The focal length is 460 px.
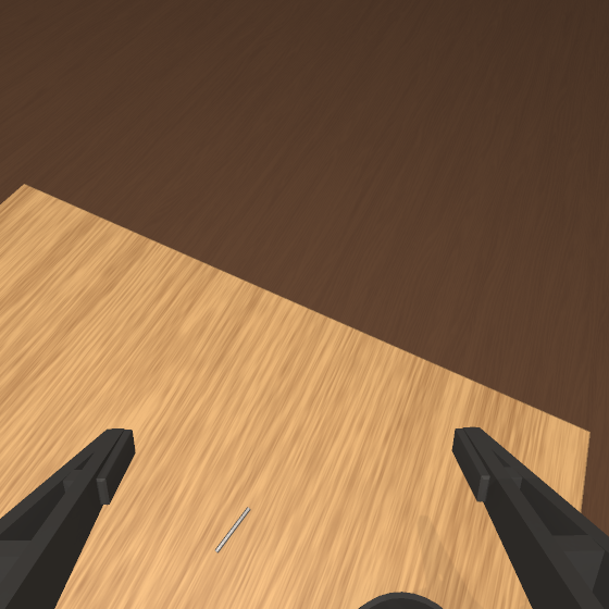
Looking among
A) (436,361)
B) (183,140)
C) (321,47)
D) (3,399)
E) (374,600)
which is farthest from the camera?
(321,47)

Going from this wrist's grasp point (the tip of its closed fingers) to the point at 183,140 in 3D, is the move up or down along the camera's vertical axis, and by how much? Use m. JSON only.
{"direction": "up", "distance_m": 0.621}

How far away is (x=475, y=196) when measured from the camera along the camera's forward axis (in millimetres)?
1639

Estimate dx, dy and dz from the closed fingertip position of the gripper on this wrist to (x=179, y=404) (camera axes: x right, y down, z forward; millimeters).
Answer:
(-106, 54, 290)

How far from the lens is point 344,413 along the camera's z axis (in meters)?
0.41

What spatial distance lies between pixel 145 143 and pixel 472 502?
1.62m

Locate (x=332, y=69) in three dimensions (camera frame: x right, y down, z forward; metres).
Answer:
(0.118, -1.004, 1.965)

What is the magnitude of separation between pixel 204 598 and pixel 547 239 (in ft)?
5.19

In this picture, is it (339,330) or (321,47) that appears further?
(321,47)

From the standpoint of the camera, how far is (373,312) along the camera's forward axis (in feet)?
4.43

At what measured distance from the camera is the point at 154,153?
63.46 inches

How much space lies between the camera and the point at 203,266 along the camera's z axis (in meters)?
0.48

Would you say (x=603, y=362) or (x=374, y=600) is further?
(x=603, y=362)

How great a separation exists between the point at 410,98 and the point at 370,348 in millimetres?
1754

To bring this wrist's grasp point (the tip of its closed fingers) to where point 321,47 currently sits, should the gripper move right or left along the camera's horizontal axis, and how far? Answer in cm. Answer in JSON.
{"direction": "right", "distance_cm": 7.7}

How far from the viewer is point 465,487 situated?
0.38 m

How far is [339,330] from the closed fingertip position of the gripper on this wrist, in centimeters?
34.4

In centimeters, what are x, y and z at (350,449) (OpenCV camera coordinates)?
(3.9, 12.4, 39.2)

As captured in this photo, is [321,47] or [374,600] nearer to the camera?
[374,600]

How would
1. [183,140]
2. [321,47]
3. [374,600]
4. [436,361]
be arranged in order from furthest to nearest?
[321,47], [183,140], [436,361], [374,600]

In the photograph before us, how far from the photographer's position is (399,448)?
1.301 feet

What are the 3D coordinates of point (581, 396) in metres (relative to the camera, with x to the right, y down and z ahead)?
(0.762, 0.253, 1.268)

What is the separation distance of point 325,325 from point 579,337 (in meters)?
1.21

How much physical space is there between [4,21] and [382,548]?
248.5 cm

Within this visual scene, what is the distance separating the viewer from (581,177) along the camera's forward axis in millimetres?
1739

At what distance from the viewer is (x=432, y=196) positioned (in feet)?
5.32
